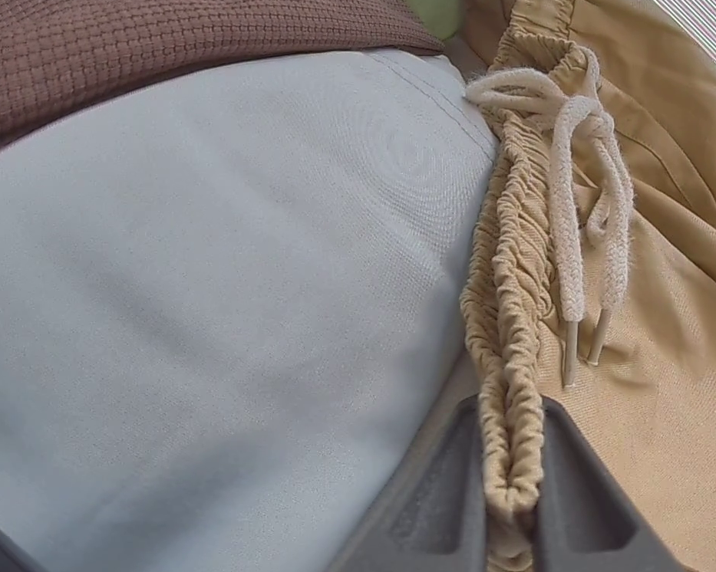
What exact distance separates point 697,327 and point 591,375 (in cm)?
7.9

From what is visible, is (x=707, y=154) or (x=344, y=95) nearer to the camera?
(x=344, y=95)

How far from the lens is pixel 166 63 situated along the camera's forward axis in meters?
0.073

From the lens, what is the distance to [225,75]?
0.081 meters

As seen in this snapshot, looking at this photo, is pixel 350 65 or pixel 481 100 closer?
pixel 350 65

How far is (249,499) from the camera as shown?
0.072 meters

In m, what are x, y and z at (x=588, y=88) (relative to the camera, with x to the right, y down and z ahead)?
(0.077, -0.068, 0.110)

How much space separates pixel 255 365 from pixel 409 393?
0.131 feet

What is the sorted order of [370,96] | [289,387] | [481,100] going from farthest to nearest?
[481,100] → [370,96] → [289,387]

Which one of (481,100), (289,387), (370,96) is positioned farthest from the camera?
(481,100)

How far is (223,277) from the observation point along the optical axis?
7.1 centimetres

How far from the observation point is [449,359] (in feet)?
0.344

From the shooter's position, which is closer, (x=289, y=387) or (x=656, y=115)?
(x=289, y=387)

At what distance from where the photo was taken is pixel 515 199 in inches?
3.83

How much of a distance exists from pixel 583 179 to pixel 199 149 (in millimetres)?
111

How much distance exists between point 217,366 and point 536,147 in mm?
102

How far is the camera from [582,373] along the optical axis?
4.27 inches

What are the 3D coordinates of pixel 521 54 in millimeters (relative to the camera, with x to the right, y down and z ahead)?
(60, -91, 129)

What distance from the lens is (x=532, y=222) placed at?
97 millimetres

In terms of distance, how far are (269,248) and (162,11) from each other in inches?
2.27

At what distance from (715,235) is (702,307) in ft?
0.122

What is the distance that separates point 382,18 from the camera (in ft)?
0.393

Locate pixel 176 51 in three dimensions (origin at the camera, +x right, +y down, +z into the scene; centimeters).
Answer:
(-4.1, -4.4, 7.4)
